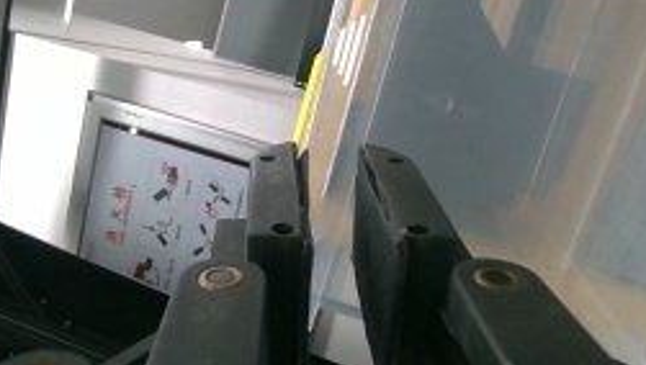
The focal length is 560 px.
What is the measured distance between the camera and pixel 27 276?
4.443 ft

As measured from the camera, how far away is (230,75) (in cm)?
167.9

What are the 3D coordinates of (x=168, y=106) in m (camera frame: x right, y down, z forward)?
(-0.412, -0.202, 1.446)

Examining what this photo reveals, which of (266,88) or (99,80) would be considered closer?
(99,80)

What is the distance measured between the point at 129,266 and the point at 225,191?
0.362 meters

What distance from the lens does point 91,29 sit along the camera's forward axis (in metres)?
1.803

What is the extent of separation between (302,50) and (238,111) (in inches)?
22.13

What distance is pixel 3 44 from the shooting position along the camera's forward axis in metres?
1.437

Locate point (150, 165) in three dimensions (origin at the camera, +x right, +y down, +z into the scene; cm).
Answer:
(-46.7, -4.5, 147.2)

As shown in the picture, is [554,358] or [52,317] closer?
[554,358]

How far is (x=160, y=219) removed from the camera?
1.497m

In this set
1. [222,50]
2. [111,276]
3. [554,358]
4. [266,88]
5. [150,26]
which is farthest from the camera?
[150,26]

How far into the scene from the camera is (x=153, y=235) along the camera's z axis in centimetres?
150.9

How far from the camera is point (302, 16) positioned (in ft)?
6.270

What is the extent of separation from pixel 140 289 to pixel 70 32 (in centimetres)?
86.5

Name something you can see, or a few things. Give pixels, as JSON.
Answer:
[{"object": "clear drawer", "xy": [559, 83]}]

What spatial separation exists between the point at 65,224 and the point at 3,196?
0.213 metres

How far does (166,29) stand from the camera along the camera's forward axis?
239.1 cm
